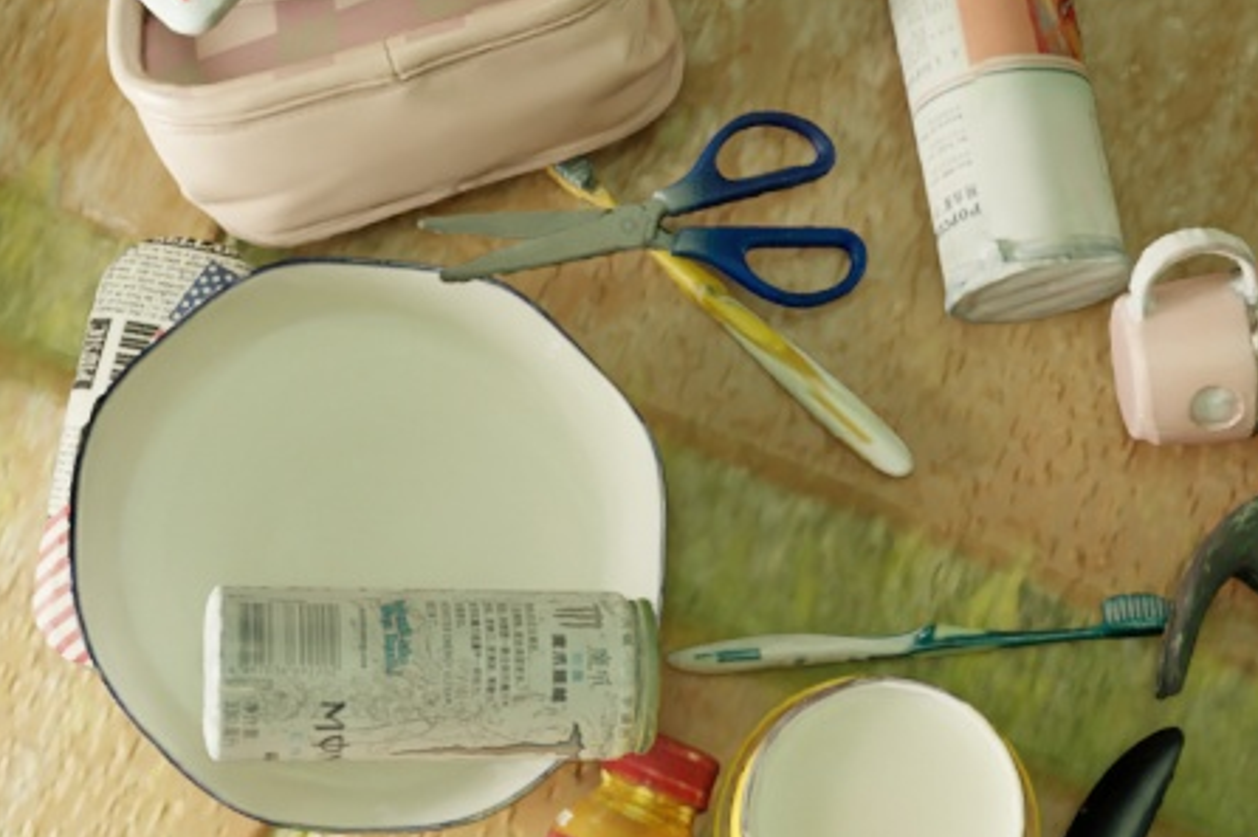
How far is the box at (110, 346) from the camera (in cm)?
94.4
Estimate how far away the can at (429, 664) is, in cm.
86.6
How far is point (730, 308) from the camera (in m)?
0.96
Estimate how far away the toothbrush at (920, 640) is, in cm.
95.3
